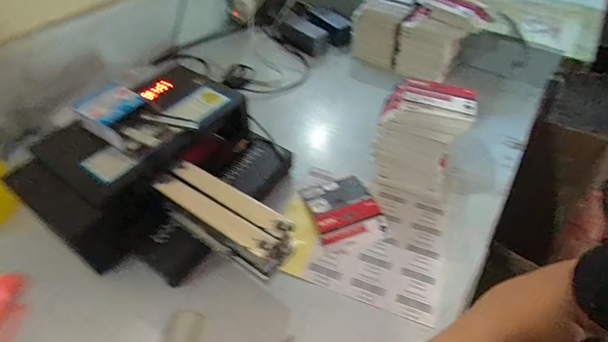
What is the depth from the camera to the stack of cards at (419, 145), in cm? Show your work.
Edges: (439, 82), (404, 190)
Actual size across the view: about 18.1 cm
Size in pixels = sqrt((439 - 404)^2 + (190 - 82)^2) = 114 px
Focal length: about 350 px
Distance from the camera = focal length * actual size / size in pixels = 350 * 18.1 / 114 = 55.6 cm
